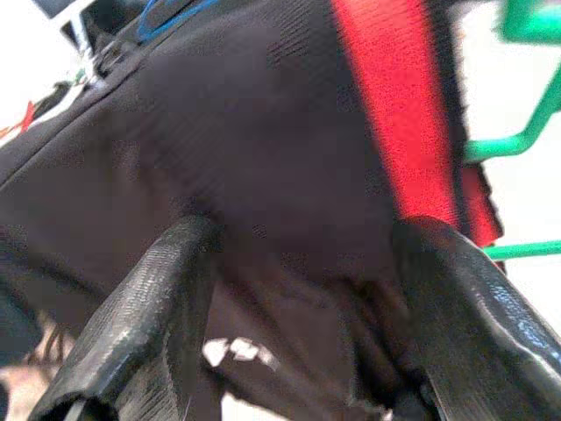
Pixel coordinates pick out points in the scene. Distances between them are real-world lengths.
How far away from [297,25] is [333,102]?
0.73 inches

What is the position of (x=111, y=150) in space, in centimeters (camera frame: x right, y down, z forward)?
(-5.3, -1.8, 10.9)

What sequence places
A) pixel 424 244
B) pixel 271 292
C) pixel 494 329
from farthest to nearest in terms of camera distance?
pixel 271 292
pixel 424 244
pixel 494 329

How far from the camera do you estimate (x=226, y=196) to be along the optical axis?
10.3 centimetres

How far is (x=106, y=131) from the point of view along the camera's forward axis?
0.105 m

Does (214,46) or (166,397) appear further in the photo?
(214,46)

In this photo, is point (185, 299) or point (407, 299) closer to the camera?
point (185, 299)

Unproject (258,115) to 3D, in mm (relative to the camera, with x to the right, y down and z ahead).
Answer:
(-7, -24, 91)

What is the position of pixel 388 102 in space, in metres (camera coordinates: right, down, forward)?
(0.026, -0.026, 0.086)

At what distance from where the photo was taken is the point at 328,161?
95mm

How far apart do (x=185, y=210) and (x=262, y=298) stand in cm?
4.5

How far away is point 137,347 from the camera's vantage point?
55mm

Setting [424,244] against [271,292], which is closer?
[424,244]

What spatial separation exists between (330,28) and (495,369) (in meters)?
0.073

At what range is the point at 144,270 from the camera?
6.6cm

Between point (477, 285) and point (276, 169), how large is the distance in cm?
5.5

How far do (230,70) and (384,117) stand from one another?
0.040 metres

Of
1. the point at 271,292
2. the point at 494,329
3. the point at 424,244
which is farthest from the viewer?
the point at 271,292

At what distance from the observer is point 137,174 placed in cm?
11.0

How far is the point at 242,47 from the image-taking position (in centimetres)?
8.6

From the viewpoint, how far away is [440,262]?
2.86 inches

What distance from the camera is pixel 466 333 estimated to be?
0.208 feet

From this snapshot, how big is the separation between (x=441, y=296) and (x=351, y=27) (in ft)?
0.216
